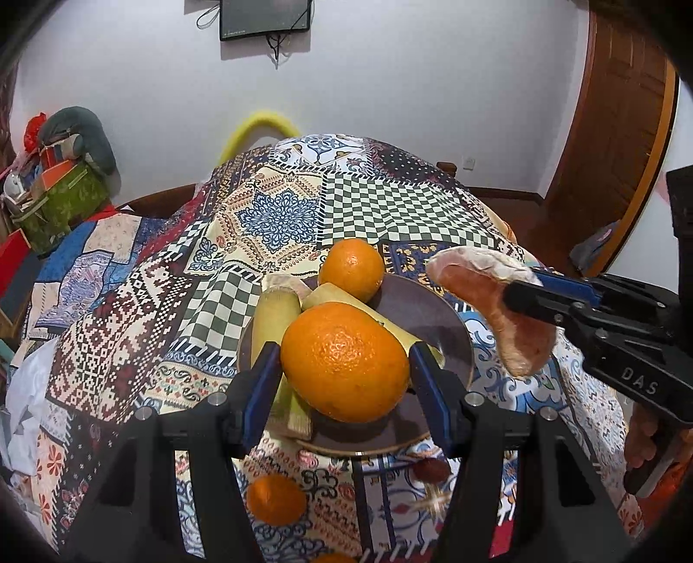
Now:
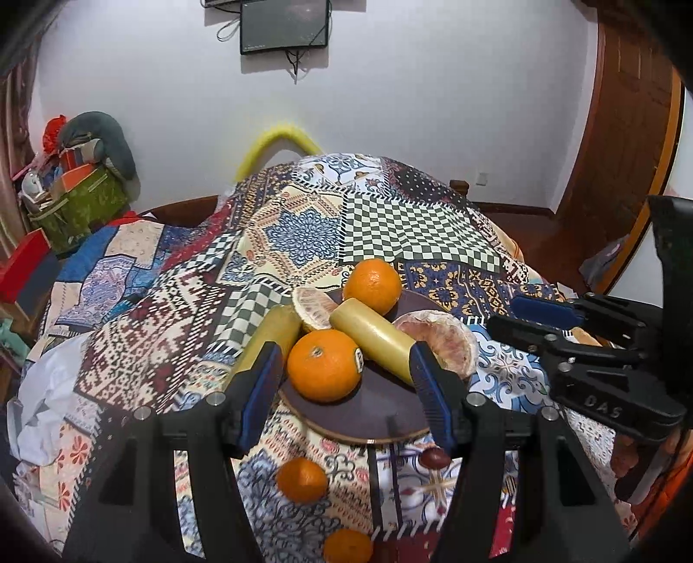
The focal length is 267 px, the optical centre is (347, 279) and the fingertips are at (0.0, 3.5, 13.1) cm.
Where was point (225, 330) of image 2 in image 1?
[188, 325]
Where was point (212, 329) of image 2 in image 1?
[176, 324]
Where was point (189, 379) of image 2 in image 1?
[149, 383]
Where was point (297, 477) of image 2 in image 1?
[270, 496]
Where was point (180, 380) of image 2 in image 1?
[141, 384]
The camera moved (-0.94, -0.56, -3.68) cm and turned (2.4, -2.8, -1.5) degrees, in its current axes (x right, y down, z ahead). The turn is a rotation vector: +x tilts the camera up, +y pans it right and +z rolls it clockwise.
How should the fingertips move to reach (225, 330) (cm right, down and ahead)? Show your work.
Match in image 1: (188, 325)
Lens distortion: too large to triangulate
Depth ≈ 24.9 cm
Right of the camera ≈ -12.5 cm
Down from the camera ≈ 5.2 cm
Offset = (right, down, depth) − fingertips = (-12.5, 5.2, 24.9) − (0.0, 3.5, 13.1) = (-12.5, 1.7, 11.8) cm
Would closing now pinch that exact spot? no
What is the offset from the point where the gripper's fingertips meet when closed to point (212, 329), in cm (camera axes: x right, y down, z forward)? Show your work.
Match in image 1: (176, 324)
Lens distortion: too large to triangulate
Depth ≈ 25.8 cm
Right of the camera ≈ -14.5 cm
Down from the camera ≈ 5.4 cm
Offset = (right, down, depth) − fingertips = (-14.5, 5.4, 25.8) − (0.0, 3.5, 13.1) = (-14.5, 1.9, 12.7) cm
Would closing now pinch that exact spot? no
